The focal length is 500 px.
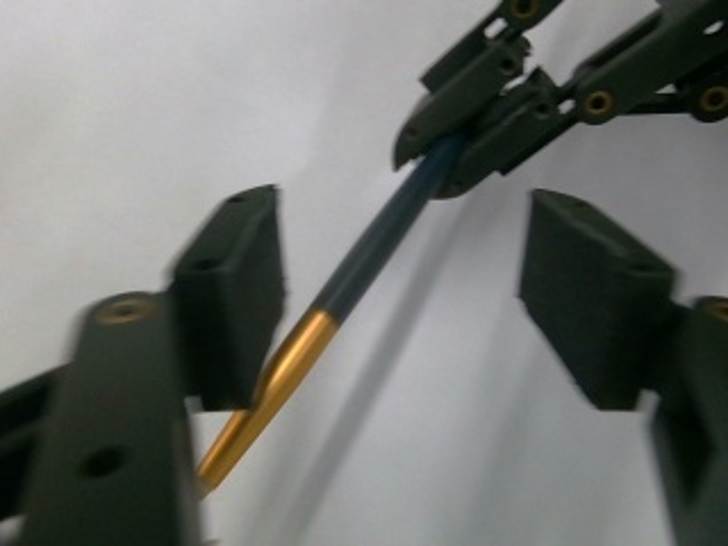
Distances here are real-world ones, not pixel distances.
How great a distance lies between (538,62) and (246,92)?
115 millimetres

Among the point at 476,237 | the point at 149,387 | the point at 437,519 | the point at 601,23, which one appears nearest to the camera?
the point at 149,387

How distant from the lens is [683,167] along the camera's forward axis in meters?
0.19

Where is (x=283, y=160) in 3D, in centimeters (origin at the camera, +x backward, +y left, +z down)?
(-17.4, 2.8, -4.0)

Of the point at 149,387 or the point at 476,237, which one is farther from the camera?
the point at 476,237

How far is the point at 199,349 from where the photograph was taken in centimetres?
8.1

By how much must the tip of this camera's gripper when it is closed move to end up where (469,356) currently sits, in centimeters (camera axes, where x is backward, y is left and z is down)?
(-5.8, -2.8, 3.3)

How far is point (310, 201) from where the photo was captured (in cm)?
17.2

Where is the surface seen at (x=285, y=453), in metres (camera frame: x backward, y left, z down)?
(-0.152, 0.024, 0.056)

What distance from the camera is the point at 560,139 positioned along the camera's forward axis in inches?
7.44

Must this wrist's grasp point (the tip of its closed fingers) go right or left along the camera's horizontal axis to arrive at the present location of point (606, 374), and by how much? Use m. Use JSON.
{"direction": "right", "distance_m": 0.033}

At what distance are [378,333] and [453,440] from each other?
4.2cm

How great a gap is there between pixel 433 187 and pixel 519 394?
8.4cm

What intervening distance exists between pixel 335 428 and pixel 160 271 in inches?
2.98

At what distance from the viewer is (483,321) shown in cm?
16.9

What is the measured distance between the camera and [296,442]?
15.4 centimetres

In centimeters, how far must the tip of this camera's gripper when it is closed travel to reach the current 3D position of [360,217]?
6.8

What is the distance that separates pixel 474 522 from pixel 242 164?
14.0 cm

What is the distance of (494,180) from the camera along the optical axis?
0.596 feet

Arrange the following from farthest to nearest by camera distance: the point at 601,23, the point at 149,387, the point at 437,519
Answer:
the point at 601,23 > the point at 437,519 > the point at 149,387

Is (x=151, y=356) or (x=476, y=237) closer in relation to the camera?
(x=151, y=356)

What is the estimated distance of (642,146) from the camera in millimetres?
193

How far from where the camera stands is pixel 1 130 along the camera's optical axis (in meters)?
0.17

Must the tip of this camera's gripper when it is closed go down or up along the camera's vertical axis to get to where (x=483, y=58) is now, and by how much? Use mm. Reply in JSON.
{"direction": "up", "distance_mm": 44}

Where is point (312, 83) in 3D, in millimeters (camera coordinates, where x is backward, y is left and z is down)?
(-182, 19, -70)

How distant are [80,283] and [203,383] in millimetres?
99

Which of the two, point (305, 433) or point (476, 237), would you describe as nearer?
point (305, 433)
